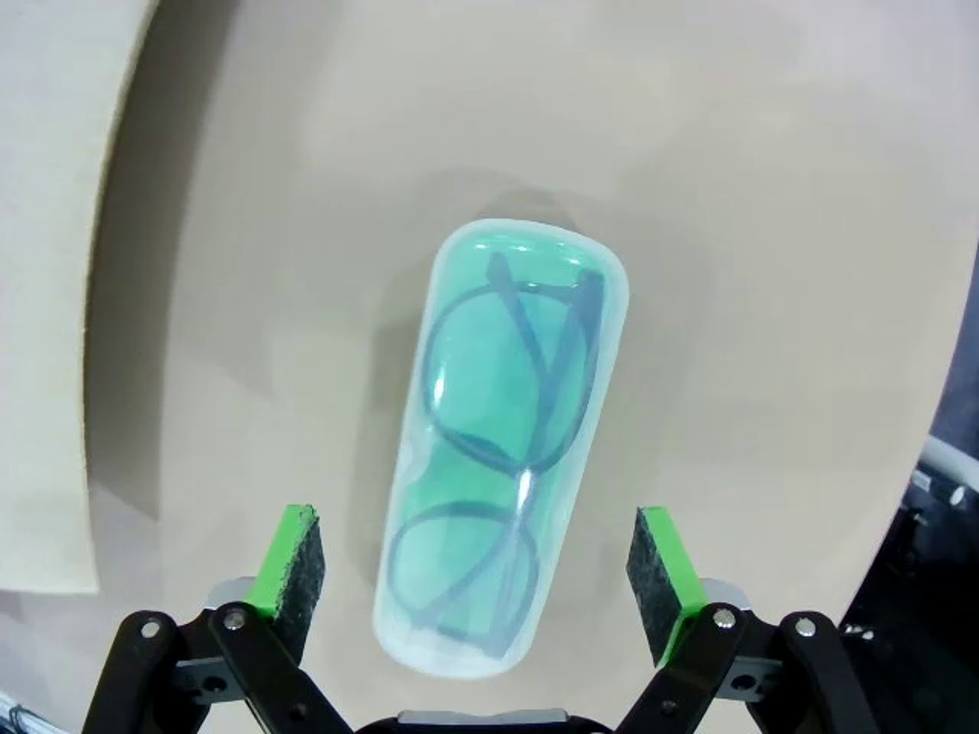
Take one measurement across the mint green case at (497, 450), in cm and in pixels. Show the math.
Real size ≈ 6.4 cm
Edge pixels: (403, 431), (583, 469)
Size in pixels = √((583 − 403)² + (469 − 431)²) = 184 px
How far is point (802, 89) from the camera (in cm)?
16.9
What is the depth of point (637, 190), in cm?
17.8
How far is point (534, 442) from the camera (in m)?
0.175
